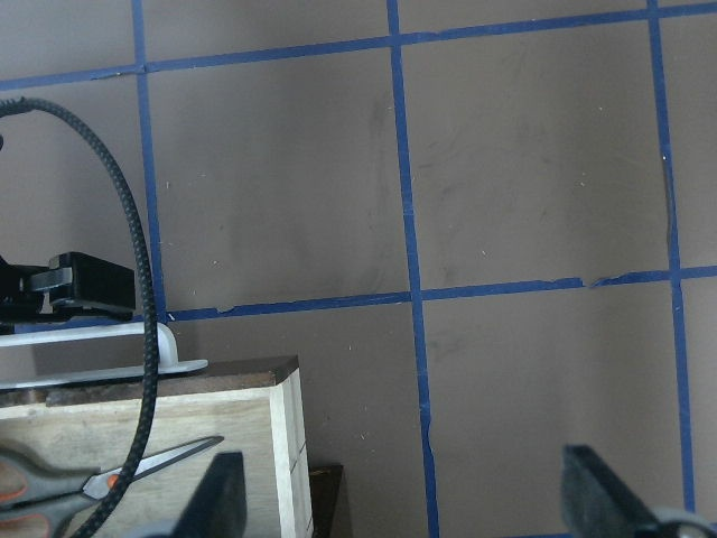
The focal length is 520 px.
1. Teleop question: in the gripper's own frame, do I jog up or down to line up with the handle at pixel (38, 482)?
It's down.
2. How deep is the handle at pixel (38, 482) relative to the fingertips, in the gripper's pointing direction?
Close to 8.2in.
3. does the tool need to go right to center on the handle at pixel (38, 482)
nope
